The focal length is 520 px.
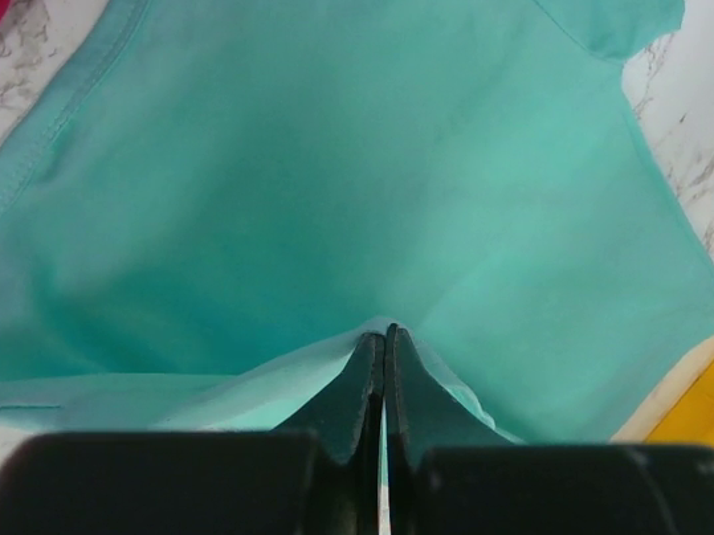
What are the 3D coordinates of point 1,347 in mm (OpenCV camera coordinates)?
(-162, 37, 246)

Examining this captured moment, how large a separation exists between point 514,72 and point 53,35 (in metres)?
0.229

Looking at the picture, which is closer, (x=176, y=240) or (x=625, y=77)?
(x=176, y=240)

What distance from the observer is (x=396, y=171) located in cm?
29.5

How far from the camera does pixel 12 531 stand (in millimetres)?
32

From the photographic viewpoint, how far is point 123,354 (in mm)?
272

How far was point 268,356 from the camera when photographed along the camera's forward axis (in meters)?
0.313

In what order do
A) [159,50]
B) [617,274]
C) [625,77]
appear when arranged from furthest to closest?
[617,274]
[625,77]
[159,50]

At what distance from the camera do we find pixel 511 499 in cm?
3.1

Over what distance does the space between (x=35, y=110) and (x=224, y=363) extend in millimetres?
155

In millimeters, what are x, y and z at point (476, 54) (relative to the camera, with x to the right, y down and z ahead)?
(66, -117, 284)

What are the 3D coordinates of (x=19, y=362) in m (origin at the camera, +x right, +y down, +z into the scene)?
(-0.158, 0.045, 0.251)

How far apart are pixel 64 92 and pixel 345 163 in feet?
0.424

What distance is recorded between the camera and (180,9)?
0.221 metres

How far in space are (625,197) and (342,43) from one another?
0.258 m

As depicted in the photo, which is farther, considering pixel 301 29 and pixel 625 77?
pixel 625 77

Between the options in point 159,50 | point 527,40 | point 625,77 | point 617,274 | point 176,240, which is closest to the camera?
point 159,50

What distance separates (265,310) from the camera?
29.9cm

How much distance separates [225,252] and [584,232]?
26.5 cm

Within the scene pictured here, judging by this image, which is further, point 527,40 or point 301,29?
point 527,40

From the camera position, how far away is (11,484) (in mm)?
35

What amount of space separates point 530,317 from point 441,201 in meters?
0.143

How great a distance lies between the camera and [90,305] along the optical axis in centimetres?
25.5
